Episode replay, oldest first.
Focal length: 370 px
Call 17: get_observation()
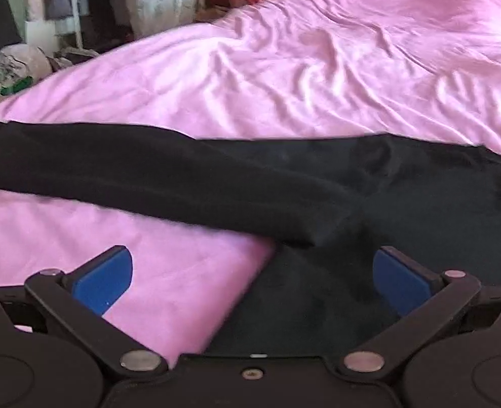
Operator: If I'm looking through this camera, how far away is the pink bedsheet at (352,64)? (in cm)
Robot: 72.6
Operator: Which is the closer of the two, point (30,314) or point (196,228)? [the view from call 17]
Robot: point (30,314)
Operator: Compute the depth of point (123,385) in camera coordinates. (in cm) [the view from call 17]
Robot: 5.5
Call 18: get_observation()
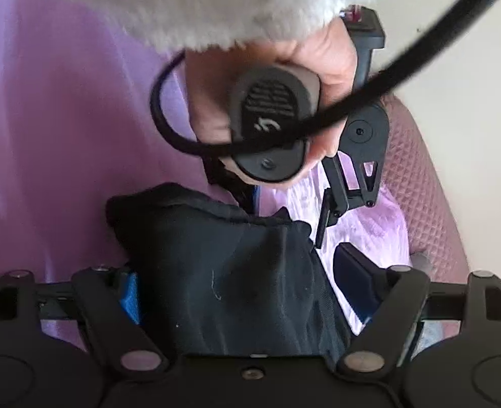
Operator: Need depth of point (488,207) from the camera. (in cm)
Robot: 214.3
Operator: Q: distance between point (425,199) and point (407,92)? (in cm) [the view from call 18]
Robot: 71.5
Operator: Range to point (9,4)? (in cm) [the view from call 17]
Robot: 116.4
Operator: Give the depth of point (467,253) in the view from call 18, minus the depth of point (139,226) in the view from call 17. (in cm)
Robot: 186.5
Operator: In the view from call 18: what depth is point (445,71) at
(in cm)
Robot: 213.4
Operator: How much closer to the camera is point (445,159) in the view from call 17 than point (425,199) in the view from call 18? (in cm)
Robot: 161.3
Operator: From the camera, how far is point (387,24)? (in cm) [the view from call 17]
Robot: 108.6
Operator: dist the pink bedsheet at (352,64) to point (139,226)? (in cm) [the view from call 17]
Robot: 57.0
